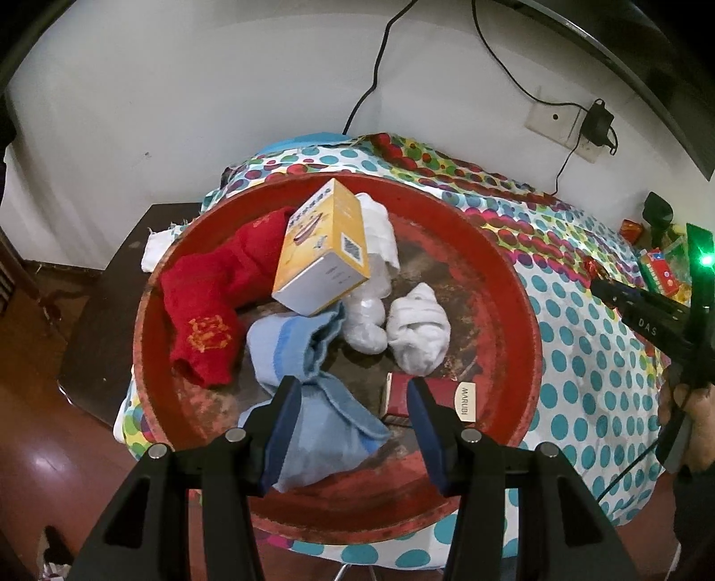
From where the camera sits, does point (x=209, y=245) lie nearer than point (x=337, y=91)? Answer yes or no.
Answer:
yes
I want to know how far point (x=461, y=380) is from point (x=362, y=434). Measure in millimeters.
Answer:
97 mm
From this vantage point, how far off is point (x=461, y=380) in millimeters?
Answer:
201 mm
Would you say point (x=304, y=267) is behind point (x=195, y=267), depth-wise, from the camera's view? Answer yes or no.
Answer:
no
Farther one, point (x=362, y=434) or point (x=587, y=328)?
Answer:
point (x=587, y=328)
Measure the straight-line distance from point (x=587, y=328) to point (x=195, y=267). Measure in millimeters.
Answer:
405 mm
